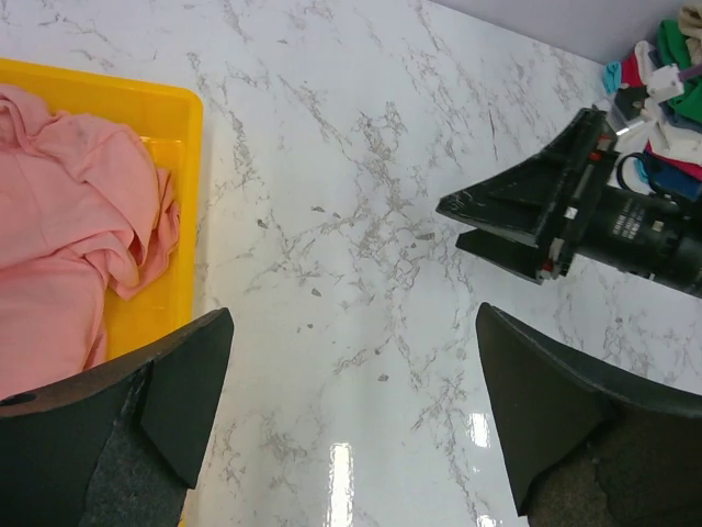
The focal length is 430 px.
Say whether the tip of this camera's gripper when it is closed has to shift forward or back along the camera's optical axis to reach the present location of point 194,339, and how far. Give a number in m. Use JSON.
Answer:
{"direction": "back", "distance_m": 0.032}

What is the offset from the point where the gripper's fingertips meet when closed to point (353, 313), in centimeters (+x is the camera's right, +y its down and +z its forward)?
(-0.2, 2.9, 27.6)

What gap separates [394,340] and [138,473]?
0.354 m

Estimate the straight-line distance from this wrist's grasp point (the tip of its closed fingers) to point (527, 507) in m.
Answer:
0.075

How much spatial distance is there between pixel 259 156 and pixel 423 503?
14.69 inches

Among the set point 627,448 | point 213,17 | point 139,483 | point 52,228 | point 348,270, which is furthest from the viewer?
point 213,17

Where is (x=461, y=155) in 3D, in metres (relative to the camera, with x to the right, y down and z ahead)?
(0.134, -0.141, 0.553)

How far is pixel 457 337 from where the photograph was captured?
45.6 cm

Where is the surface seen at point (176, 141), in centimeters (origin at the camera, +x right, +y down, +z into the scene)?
(-17.7, -12.1, 41.8)

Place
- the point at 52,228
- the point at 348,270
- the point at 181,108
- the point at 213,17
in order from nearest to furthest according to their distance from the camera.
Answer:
the point at 52,228, the point at 181,108, the point at 348,270, the point at 213,17

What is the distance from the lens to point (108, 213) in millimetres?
328

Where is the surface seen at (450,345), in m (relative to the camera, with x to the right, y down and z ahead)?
(0.097, 0.084, 0.450)

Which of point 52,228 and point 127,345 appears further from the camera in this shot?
point 127,345

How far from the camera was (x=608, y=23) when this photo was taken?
2.243 feet

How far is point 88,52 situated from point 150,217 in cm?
22.3

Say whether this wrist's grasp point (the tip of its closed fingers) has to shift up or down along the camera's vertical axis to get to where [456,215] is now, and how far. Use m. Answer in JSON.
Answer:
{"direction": "up", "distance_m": 0.055}

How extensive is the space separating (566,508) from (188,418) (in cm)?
9.1

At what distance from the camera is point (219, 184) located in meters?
0.426

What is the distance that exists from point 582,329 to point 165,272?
1.545ft

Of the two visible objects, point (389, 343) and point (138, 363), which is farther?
point (389, 343)

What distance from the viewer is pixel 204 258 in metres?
0.395

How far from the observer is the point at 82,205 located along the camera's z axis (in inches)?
12.98

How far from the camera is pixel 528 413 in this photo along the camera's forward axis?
0.105m

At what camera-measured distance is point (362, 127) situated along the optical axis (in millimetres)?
514

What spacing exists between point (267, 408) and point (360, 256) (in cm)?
17.6

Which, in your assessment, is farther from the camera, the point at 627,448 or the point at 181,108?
the point at 181,108

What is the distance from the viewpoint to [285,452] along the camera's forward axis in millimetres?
361
